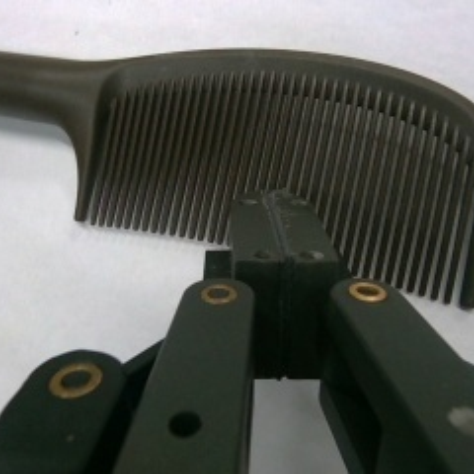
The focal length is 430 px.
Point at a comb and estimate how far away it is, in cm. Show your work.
Pixel: (198, 127)
Edges: (139, 229), (178, 54)
Size in the image = sqrt((178 - 139)^2 + (229 - 54)^2) = 179 px
Actual size: about 4.7 cm
Depth = focal length * actual size / size in the image = 430 * 4.7 / 179 = 11.3 cm
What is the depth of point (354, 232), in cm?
9.8
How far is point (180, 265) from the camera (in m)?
0.106
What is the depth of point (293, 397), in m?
0.098
